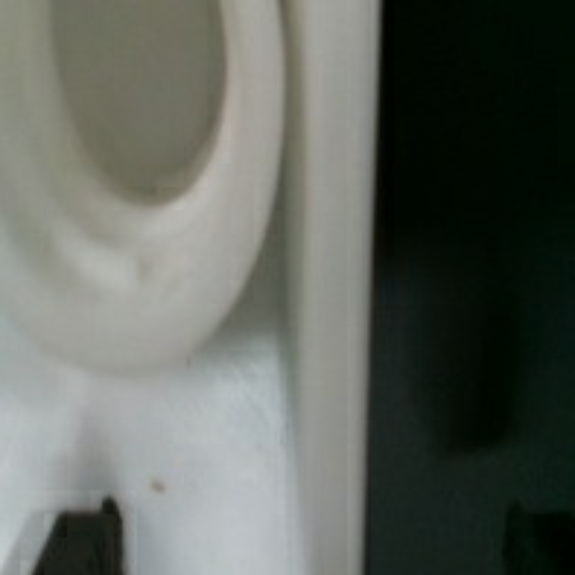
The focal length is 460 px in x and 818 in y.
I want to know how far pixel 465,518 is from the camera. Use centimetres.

Roughly 10.8 cm.

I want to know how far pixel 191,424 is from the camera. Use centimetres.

Roughly 9.5 cm.

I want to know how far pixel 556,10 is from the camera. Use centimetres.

Roughly 8.6 cm.

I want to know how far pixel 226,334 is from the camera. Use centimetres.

Roughly 9.2 cm.

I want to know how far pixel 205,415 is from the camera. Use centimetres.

Roughly 9.5 cm.

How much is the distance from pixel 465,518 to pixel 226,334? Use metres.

approx 0.062 m

